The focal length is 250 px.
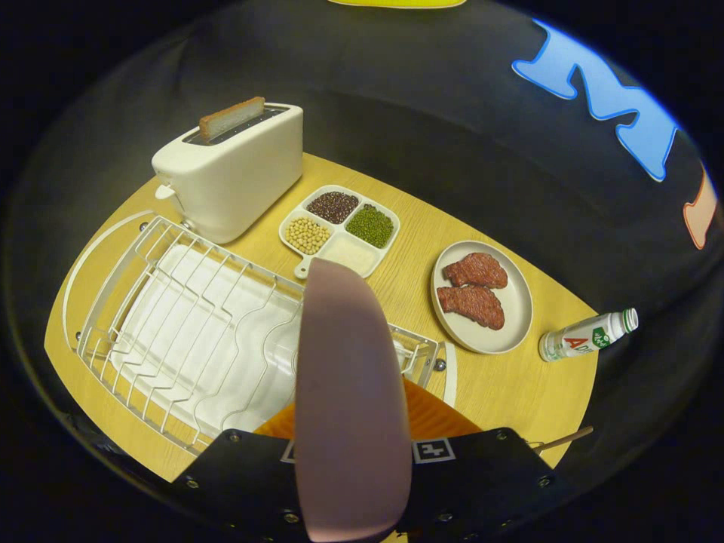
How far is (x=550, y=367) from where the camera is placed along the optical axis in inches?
13.03

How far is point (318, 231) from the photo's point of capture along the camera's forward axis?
36.3 cm

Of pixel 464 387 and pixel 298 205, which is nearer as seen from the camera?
pixel 464 387

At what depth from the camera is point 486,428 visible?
25.8 centimetres

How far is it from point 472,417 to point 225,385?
13.02 inches

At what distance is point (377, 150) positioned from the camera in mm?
442

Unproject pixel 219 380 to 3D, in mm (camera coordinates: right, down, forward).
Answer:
(-168, 143, 227)

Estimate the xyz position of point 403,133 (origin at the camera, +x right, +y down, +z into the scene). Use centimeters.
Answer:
(7.4, -29.8, 39.3)

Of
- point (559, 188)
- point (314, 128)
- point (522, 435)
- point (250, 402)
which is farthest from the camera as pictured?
point (314, 128)

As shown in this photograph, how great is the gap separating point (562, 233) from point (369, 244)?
0.431 metres

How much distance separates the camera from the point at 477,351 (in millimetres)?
302

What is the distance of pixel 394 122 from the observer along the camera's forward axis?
14.83 inches

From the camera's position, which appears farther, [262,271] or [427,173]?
[427,173]

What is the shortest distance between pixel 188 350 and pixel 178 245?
0.587ft

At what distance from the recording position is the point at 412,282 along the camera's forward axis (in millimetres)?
360

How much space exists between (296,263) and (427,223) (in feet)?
0.822

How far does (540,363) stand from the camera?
0.331m

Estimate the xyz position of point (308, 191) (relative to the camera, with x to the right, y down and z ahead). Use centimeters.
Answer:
(-9.7, -16.4, 41.5)

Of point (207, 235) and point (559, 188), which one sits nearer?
point (207, 235)

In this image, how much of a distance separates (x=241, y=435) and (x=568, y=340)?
17.52 inches

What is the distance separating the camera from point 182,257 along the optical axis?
0.286 metres

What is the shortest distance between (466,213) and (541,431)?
541 mm

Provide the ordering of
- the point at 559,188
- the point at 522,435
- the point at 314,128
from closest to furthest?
1. the point at 522,435
2. the point at 559,188
3. the point at 314,128
